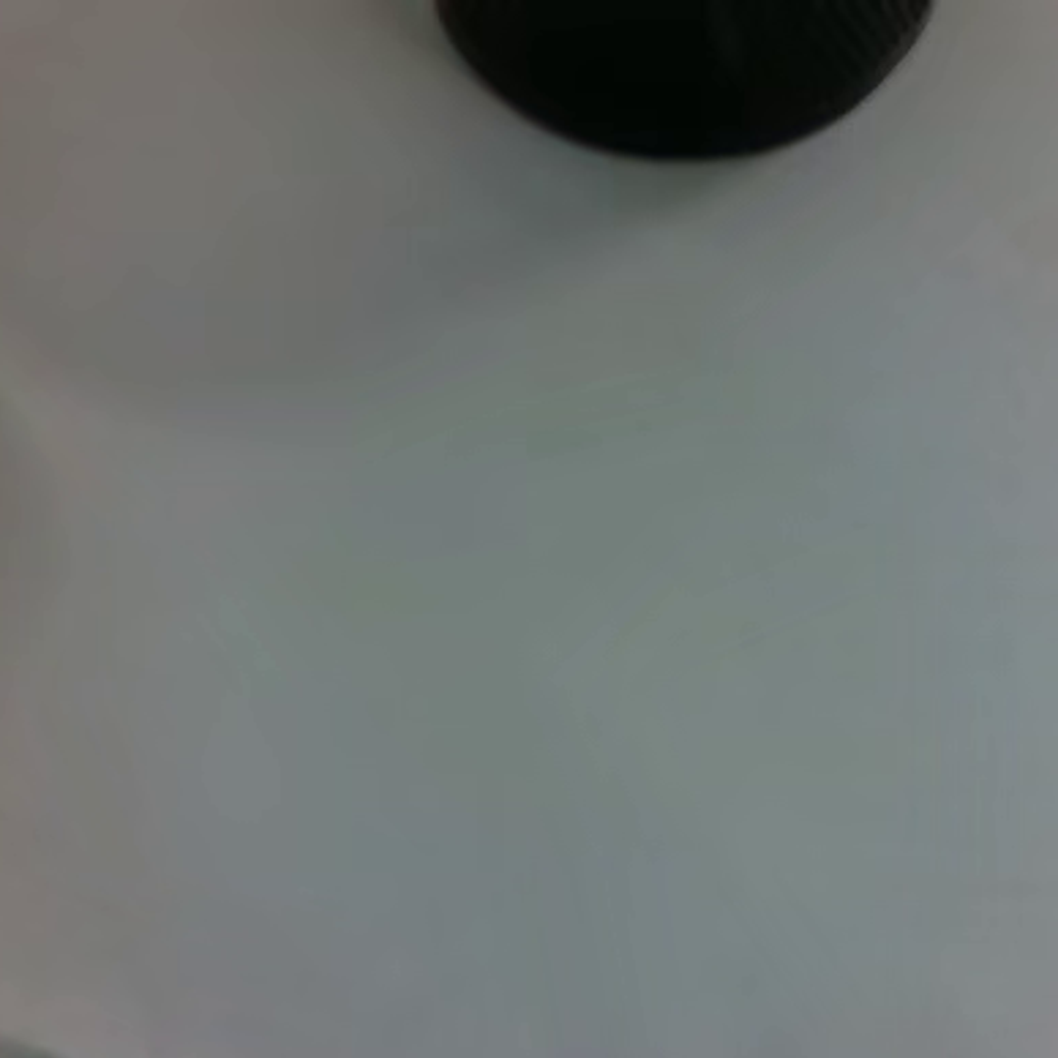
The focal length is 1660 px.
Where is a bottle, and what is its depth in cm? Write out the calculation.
Position in the image: (669, 80)
Endpoints: (484, 79), (882, 79)
Size in pixels = 882 - 484 = 398 px
Actual size ≈ 5.9 cm
Depth = focal length · actual size / size in pixels = 1660 · 5.9 / 398 = 24.6 cm
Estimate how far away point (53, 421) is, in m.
0.239
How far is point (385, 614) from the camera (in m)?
0.227
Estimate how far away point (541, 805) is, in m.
0.218
